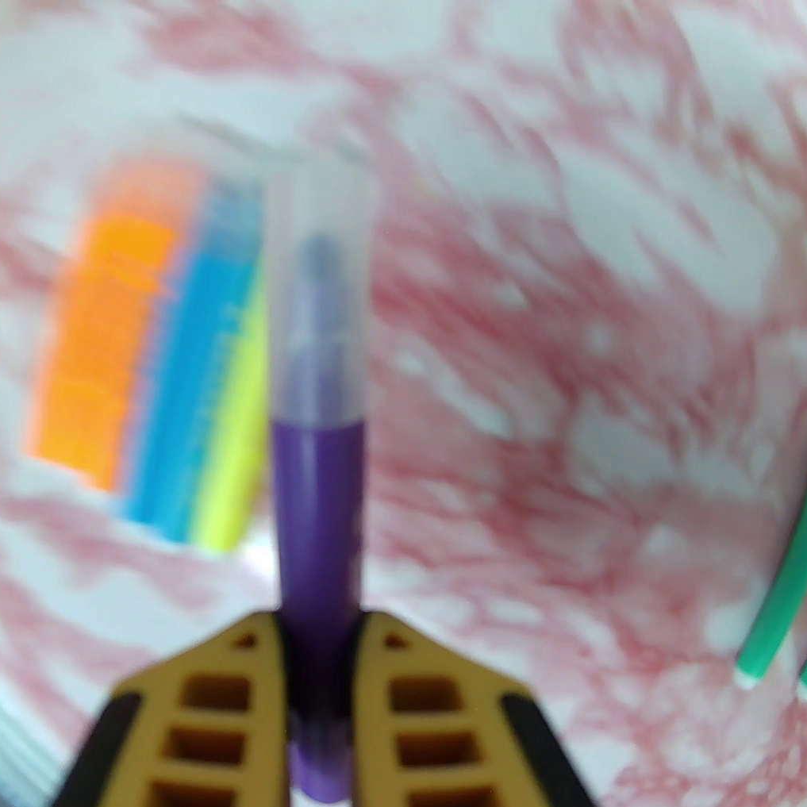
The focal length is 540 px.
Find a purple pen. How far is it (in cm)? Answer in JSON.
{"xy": [320, 204], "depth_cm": 6.7}
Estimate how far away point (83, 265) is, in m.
0.17
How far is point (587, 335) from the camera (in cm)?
14.2
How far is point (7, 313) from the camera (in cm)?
19.8
